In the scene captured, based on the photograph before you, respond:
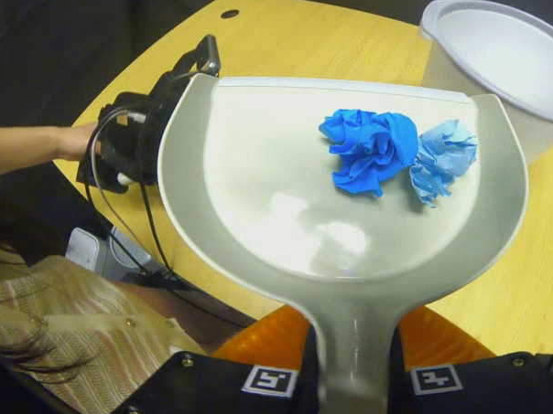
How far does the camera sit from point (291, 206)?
163 mm

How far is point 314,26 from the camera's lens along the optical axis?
0.60 metres

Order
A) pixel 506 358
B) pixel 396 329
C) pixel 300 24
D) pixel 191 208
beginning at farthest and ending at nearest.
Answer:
pixel 300 24 > pixel 191 208 > pixel 396 329 > pixel 506 358

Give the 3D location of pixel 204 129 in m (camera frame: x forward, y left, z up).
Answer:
(0.176, 0.047, 0.053)

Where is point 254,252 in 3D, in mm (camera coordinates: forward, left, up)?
(157, 13, -28)

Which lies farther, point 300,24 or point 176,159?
point 300,24

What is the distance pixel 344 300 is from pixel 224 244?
0.07 meters

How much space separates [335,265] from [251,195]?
0.210 ft

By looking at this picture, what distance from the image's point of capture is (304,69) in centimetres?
54.4

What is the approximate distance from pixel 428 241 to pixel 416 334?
0.07 metres

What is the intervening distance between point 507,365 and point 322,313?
7.5cm

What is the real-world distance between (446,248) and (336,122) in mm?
102

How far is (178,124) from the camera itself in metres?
0.15

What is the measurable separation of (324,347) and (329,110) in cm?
14.8

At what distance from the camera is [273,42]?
597 mm

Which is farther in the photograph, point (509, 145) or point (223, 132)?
point (223, 132)

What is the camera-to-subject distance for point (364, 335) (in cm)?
10.2

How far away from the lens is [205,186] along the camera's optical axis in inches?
6.61

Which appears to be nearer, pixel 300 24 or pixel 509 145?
pixel 509 145

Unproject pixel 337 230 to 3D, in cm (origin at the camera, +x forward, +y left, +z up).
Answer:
(15.6, -3.2, -1.5)

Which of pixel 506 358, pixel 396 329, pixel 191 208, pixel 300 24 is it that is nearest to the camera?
pixel 506 358

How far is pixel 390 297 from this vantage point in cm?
12.1

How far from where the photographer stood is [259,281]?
129mm
